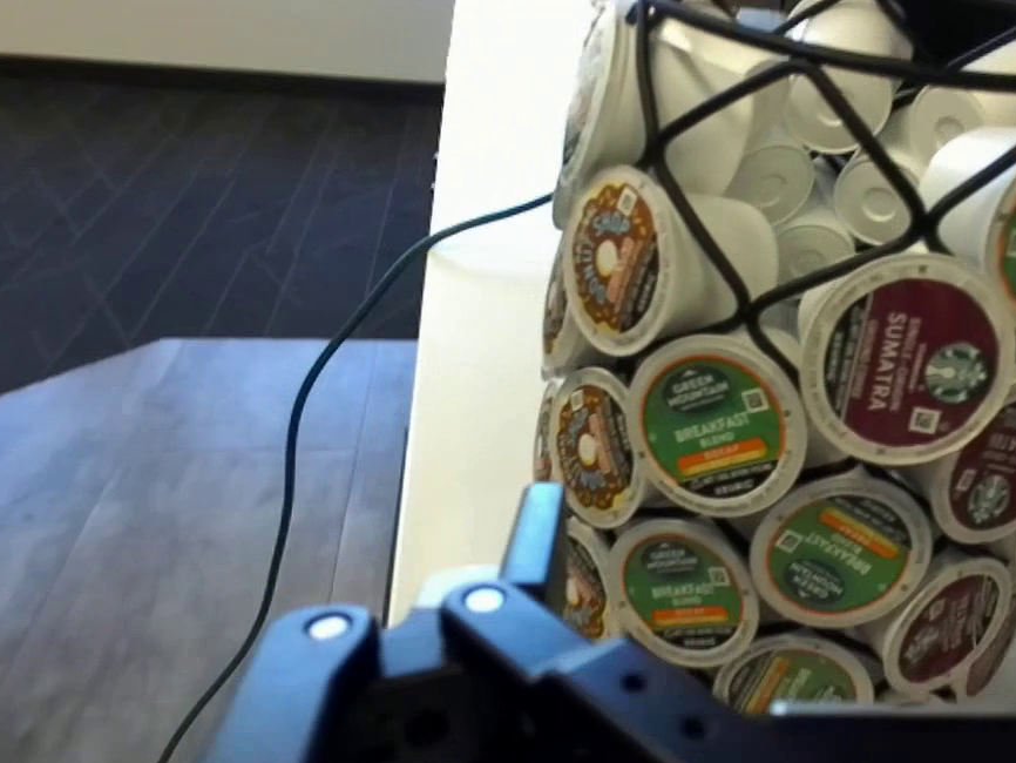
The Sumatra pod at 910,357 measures 4.8 centimeters across.
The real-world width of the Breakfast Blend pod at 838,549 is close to 4.9 centimeters.
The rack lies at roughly 19.7 centimeters from the camera.
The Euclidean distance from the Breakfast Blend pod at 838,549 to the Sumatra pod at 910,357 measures 6.1 centimeters.
